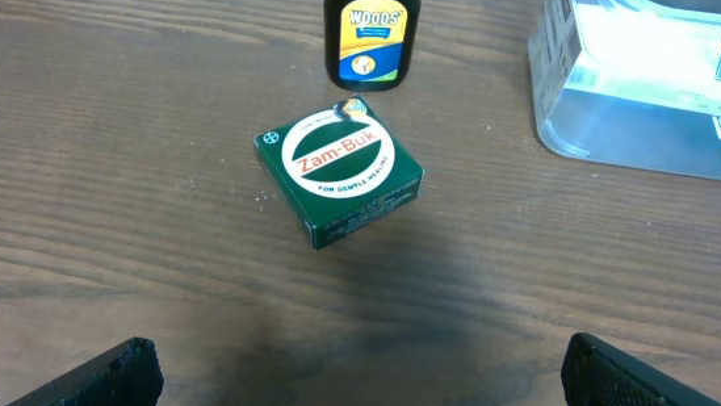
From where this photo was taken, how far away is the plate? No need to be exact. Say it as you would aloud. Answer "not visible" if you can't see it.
not visible
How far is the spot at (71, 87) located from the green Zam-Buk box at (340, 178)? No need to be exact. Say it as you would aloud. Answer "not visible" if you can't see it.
Nineteen centimetres.
